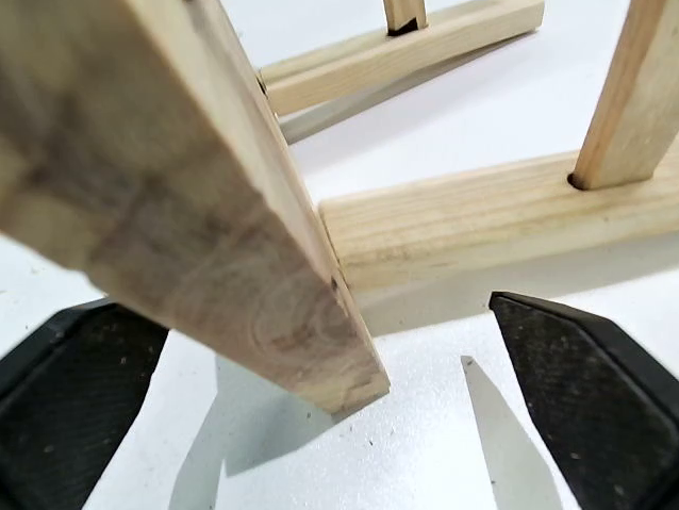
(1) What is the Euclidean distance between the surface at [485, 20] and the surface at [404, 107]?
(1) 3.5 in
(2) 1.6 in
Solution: 1
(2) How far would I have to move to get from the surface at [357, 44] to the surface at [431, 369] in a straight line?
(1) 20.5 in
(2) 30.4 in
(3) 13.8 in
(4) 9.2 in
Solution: 4
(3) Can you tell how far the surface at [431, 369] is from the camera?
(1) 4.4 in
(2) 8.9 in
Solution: 1
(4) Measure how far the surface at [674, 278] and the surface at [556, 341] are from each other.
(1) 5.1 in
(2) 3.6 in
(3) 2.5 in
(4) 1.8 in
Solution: 2
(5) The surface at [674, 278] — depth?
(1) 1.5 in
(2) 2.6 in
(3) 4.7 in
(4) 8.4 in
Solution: 3
